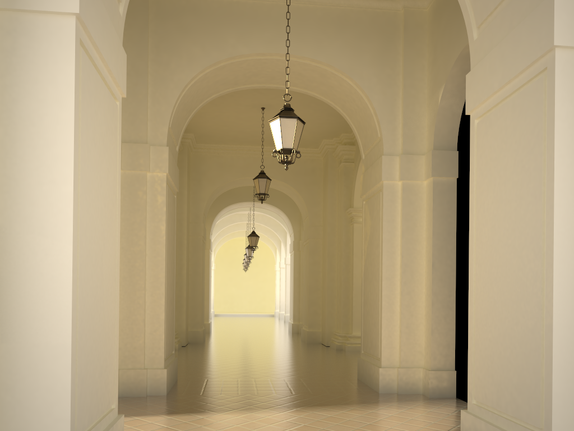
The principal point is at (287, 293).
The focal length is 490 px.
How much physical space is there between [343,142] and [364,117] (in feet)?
21.5

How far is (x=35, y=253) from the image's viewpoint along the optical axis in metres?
3.42

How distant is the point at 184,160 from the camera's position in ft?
50.4

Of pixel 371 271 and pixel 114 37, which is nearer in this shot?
pixel 114 37

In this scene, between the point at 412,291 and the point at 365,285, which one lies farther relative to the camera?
the point at 365,285

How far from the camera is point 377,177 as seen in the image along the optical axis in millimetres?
8528

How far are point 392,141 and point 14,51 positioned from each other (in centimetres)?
619

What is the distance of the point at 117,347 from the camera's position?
4813 millimetres

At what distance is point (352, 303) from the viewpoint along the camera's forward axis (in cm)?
1485

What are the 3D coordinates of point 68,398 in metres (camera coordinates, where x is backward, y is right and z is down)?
(-3.44, -1.53, 0.73)

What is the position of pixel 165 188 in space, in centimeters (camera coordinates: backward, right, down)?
(-793, -197, -170)

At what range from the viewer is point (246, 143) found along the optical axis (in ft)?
53.0

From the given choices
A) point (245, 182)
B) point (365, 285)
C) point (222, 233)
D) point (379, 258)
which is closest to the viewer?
point (379, 258)

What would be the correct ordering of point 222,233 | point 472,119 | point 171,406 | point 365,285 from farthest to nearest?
point 222,233 → point 365,285 → point 171,406 → point 472,119

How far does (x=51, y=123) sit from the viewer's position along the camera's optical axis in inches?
135

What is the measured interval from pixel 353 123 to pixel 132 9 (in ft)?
14.0

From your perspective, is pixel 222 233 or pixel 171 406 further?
pixel 222 233

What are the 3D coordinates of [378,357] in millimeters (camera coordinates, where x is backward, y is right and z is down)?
(-8602, 1596, 1118)

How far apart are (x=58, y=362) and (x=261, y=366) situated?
7.97 m

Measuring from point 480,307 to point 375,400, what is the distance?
3.17m

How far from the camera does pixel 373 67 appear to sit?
8.29 meters

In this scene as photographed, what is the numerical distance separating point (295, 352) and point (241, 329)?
9813 millimetres

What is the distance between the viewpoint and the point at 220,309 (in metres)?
42.9
